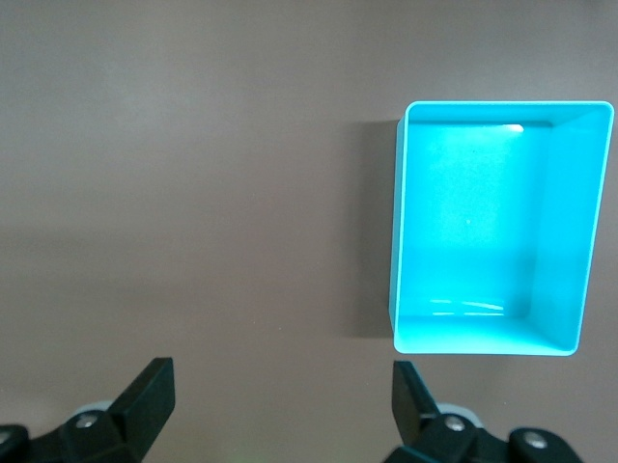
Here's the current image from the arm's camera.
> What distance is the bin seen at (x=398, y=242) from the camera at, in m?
roughly 0.486 m
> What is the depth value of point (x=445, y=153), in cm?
roughly 54.2 cm
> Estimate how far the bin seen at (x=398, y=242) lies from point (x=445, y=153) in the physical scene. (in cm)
roughly 16.2 cm
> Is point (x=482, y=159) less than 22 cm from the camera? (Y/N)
N
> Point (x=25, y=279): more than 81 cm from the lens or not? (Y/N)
N
